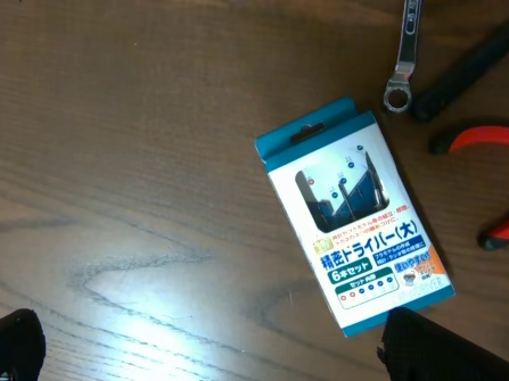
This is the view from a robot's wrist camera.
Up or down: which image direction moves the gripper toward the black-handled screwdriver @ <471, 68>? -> Up.
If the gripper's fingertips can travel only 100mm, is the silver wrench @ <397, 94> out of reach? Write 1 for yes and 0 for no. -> 1
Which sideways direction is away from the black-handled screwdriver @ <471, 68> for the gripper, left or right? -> Left.
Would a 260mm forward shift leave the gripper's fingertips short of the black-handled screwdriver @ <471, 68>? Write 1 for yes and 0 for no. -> 0
